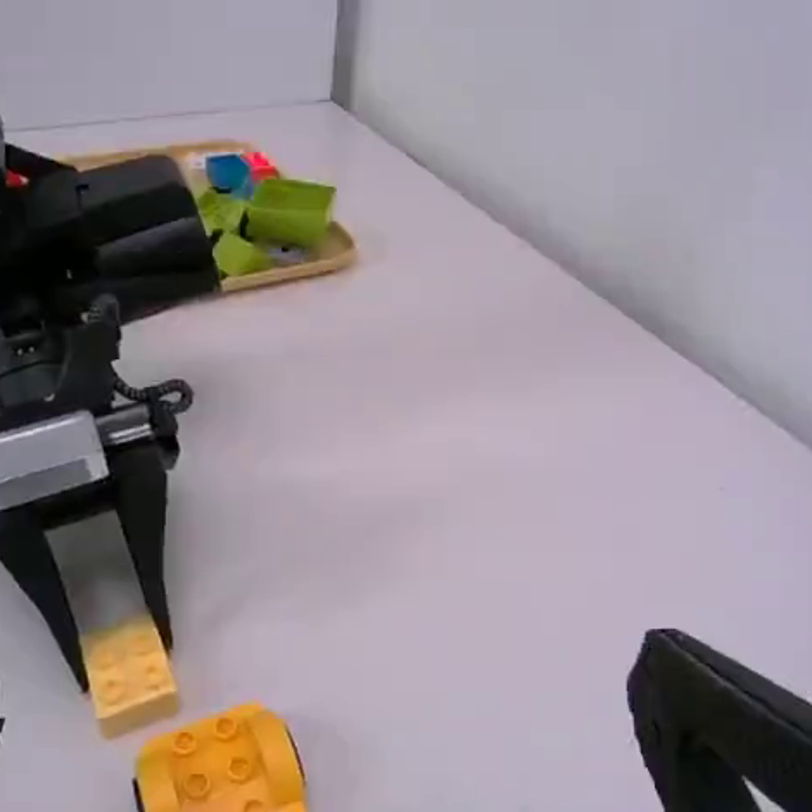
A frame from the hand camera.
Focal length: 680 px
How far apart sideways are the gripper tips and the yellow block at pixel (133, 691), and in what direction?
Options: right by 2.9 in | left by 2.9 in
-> left by 2.9 in
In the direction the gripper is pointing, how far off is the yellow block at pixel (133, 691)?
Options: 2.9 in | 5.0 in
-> 5.0 in
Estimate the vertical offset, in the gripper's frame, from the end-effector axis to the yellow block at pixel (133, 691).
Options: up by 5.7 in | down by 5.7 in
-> down by 5.7 in
